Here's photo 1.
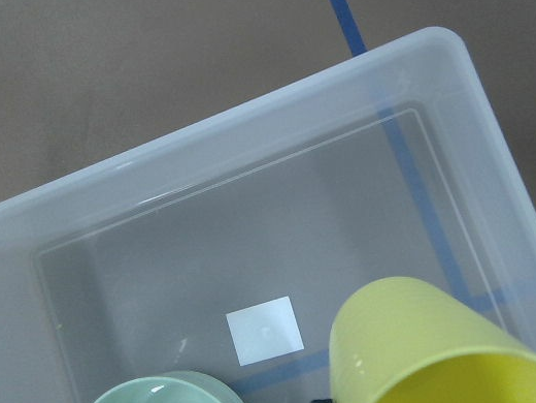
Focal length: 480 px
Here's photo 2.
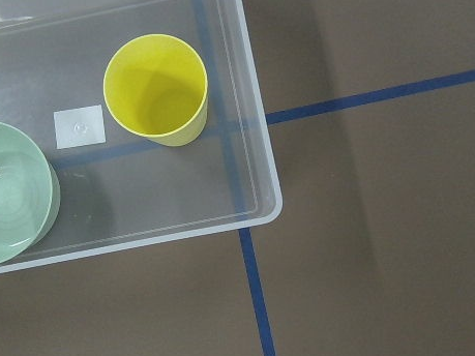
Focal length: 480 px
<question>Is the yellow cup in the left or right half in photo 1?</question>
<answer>right</answer>
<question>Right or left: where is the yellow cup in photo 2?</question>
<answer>left</answer>
